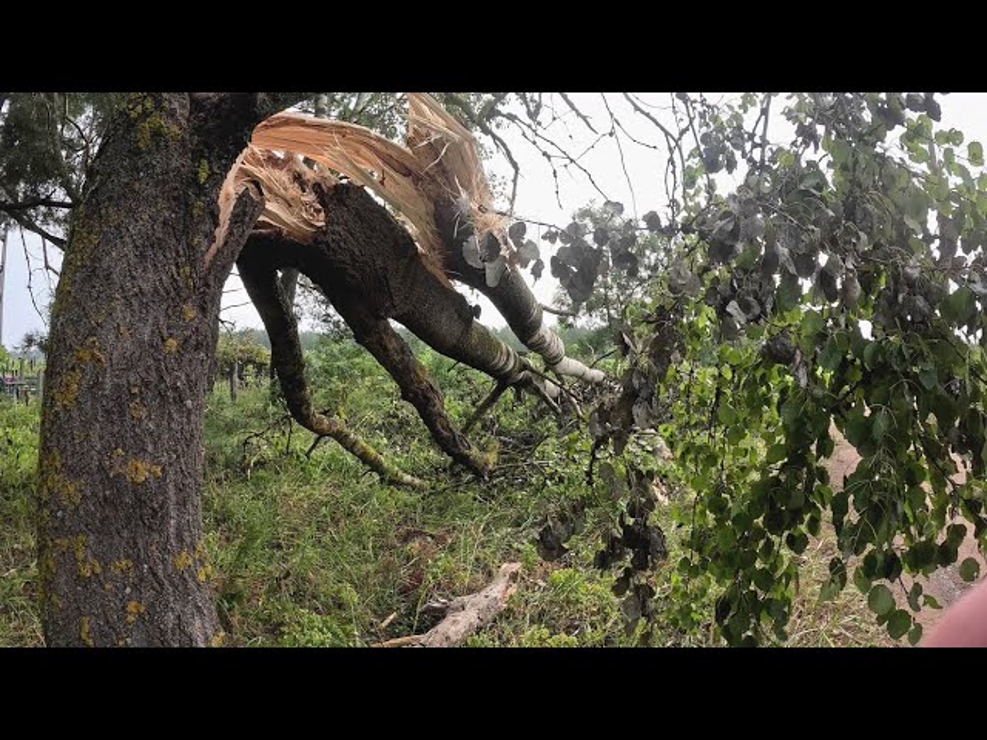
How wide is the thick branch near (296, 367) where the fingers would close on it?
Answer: roughly 0.11 m
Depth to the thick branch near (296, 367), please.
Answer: roughly 4.40 m
